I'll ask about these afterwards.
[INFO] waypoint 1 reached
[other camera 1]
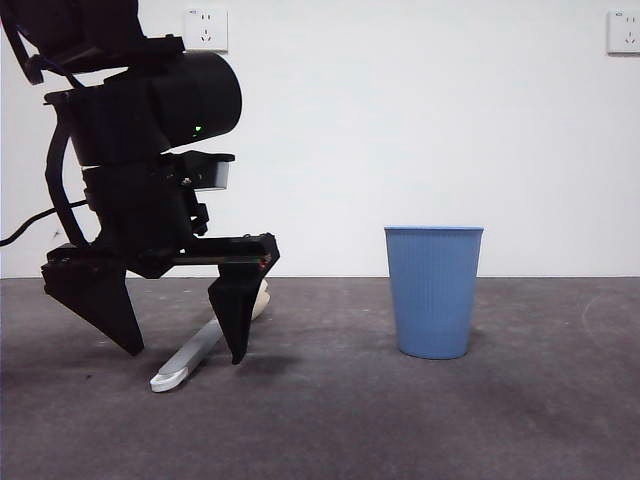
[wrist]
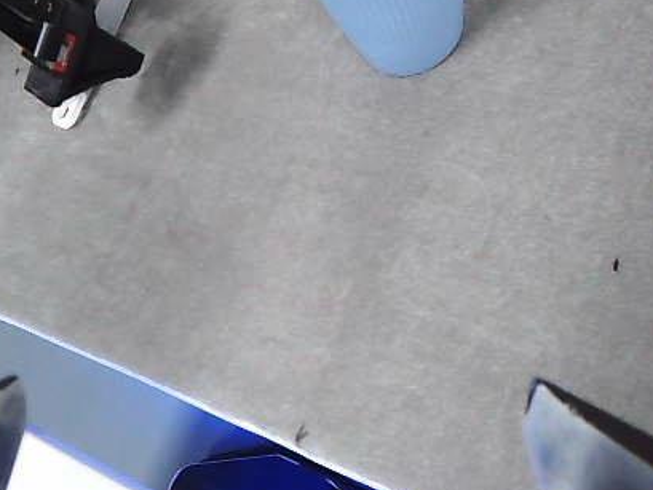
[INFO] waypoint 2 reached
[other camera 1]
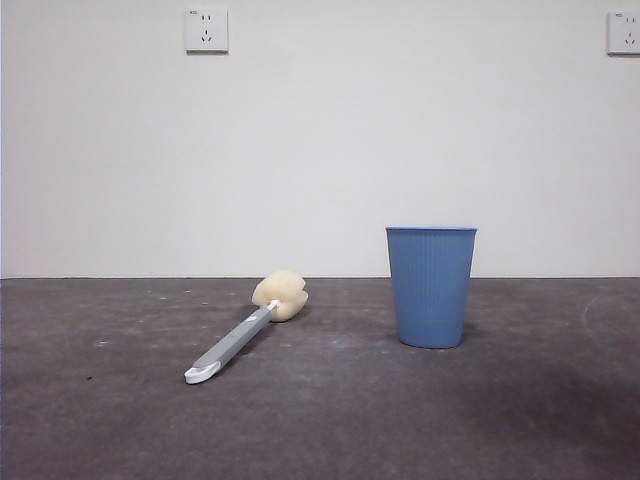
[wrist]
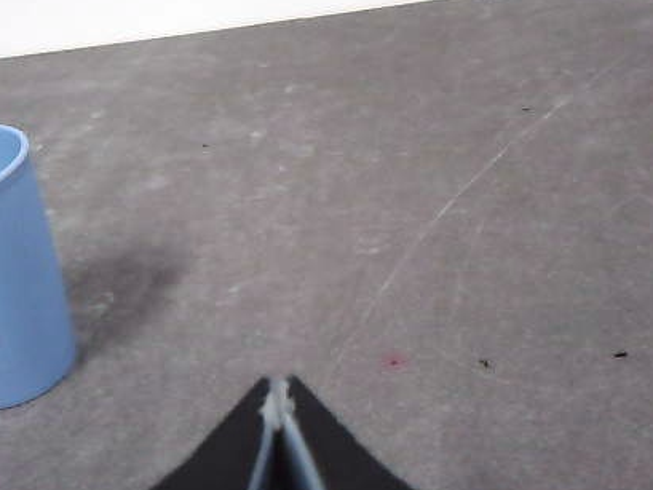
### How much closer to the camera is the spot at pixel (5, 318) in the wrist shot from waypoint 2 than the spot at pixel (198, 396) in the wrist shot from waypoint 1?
9.1 centimeters.

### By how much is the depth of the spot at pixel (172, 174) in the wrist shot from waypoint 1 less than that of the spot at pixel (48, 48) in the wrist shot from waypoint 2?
34.5 centimeters.

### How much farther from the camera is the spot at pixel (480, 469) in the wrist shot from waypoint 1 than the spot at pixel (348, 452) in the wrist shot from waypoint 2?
21.6 centimeters.

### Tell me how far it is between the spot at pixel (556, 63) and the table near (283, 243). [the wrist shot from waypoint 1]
Around 16.1 centimeters.

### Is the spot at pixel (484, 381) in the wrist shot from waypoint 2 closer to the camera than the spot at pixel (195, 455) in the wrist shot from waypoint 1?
Yes.

